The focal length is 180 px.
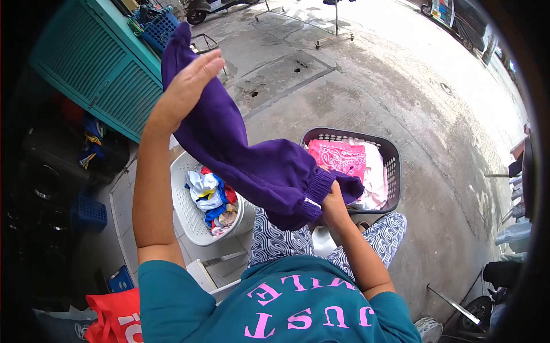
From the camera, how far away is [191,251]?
108.0 centimetres

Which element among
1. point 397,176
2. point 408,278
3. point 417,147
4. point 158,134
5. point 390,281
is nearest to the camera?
point 158,134

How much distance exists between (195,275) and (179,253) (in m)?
0.330

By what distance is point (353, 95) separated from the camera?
1.178 metres

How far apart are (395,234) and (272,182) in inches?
17.94

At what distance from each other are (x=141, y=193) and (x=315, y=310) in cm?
29.6

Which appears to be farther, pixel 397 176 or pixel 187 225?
pixel 187 225

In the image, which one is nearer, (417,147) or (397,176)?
(397,176)

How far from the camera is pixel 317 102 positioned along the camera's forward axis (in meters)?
1.192

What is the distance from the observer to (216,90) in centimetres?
23.3

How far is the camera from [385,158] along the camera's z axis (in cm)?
66.6

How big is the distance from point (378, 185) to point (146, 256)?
775mm

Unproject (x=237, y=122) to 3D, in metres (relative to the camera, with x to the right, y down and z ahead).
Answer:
(-0.043, -0.081, 0.239)

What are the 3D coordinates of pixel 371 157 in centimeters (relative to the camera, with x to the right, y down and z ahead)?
(42.1, -8.6, 62.7)

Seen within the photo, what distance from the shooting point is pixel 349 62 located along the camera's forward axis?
4.337 ft

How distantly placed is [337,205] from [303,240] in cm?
25.4

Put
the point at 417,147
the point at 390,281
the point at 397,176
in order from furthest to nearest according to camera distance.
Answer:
the point at 417,147
the point at 397,176
the point at 390,281

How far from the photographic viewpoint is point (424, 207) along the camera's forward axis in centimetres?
81.5

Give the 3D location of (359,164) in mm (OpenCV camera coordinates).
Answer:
(357, -55, 620)

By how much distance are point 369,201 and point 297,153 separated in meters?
0.490

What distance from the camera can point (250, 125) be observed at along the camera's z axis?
4.054 ft

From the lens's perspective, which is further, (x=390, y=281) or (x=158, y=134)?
(x=390, y=281)

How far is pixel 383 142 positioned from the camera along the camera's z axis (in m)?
0.640
